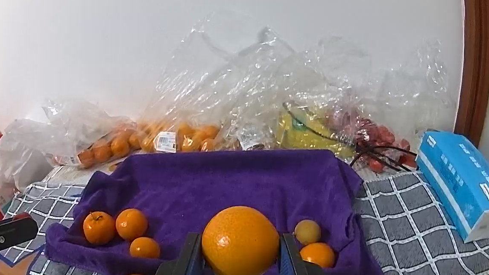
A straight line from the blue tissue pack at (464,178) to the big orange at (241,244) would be 284 millimeters long.
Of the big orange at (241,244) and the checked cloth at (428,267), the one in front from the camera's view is the big orange.
